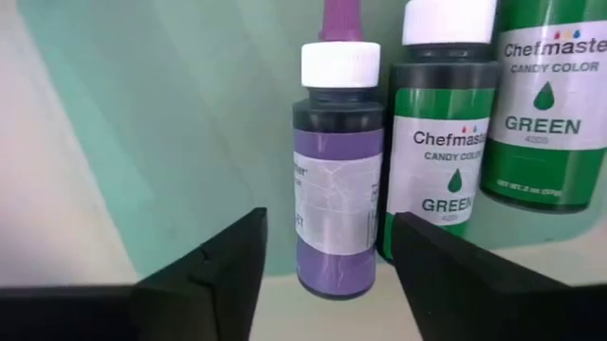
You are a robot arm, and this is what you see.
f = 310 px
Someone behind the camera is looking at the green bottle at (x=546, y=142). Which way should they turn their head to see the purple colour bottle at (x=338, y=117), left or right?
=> left
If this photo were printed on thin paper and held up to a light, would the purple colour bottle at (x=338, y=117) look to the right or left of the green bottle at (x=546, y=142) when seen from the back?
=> right
